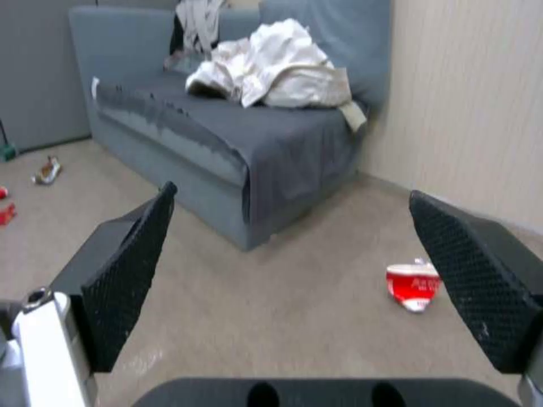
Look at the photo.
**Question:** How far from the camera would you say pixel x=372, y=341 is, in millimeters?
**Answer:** 627 millimeters

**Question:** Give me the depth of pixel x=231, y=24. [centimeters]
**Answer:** 146.9 centimeters

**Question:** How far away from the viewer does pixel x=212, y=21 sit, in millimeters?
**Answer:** 1533 millimeters

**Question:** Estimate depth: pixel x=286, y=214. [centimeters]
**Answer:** 94.9 centimeters

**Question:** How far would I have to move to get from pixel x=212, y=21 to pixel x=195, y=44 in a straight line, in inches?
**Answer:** 6.4 inches

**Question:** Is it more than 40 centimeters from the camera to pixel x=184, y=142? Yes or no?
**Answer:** yes

